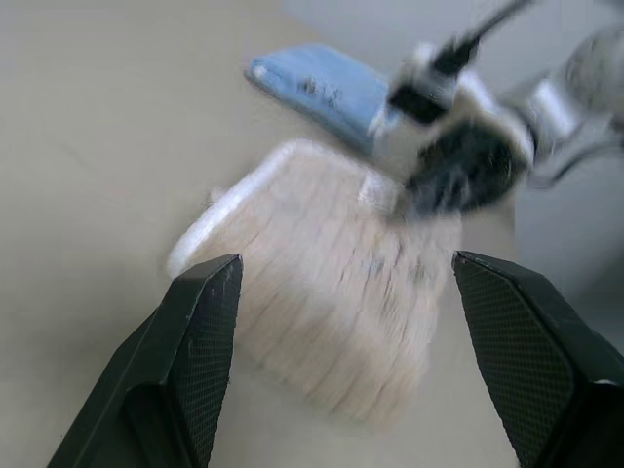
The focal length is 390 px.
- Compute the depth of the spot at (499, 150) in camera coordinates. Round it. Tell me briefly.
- 0.24 m from the camera.
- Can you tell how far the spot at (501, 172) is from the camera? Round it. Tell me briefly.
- About 0.24 m.
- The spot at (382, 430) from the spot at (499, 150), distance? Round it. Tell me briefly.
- Estimated: 0.18 m.
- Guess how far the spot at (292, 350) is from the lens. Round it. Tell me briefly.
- It's 0.18 m away.
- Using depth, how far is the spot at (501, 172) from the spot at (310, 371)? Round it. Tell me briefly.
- Roughly 0.17 m in a straight line.
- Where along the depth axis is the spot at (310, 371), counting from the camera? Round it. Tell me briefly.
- Around 0.18 m.
